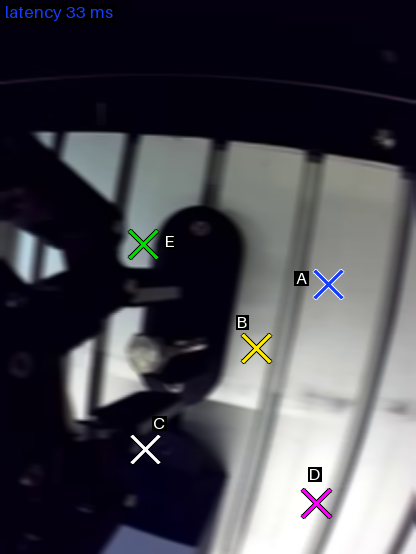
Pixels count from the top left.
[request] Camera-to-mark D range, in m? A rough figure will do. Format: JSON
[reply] {"estimate_m": 0.21}
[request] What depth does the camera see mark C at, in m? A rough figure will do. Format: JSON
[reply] {"estimate_m": 0.22}
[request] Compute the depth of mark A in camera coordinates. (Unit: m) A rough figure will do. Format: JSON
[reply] {"estimate_m": 0.21}
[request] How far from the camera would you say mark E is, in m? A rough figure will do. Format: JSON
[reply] {"estimate_m": 0.23}
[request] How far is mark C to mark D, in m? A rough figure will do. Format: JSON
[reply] {"estimate_m": 0.10}
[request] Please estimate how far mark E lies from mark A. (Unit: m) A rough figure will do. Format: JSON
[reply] {"estimate_m": 0.10}
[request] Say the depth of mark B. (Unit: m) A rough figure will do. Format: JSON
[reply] {"estimate_m": 0.22}
